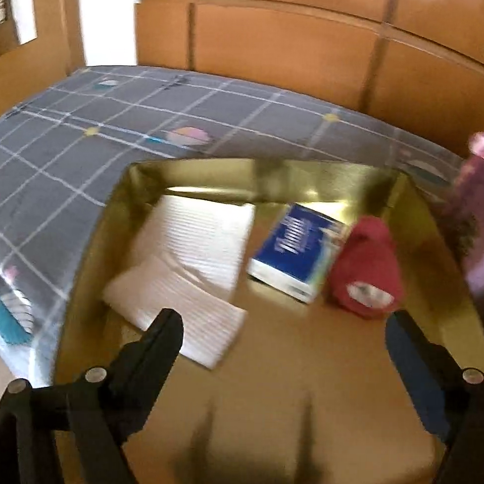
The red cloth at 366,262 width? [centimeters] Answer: approximately 5.6 centimeters
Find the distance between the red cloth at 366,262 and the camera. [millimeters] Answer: approximately 230 millimeters
